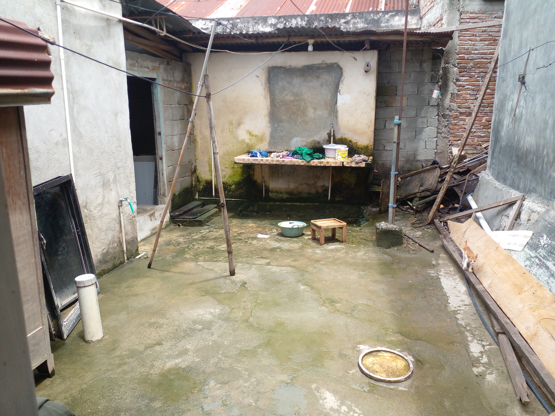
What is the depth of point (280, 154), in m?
5.751
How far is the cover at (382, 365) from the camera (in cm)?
254.7
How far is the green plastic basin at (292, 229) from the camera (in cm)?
551.0
